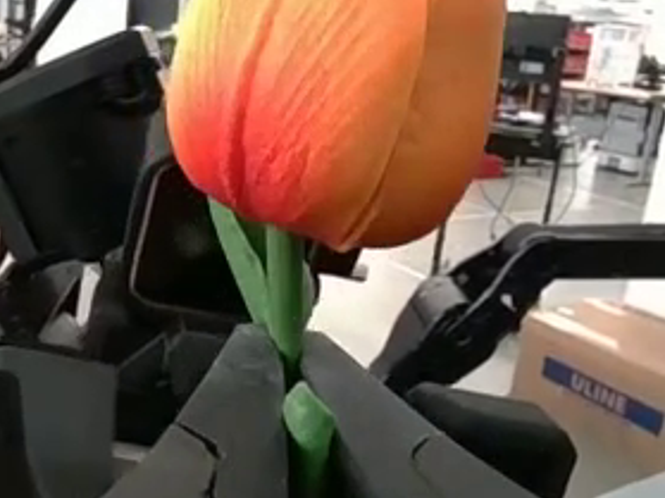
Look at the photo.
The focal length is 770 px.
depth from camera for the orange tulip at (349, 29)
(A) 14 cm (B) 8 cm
(B) 8 cm
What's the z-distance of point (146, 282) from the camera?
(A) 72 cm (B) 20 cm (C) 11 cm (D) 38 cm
(B) 20 cm
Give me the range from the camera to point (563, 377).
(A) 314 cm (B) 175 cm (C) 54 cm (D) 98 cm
(A) 314 cm
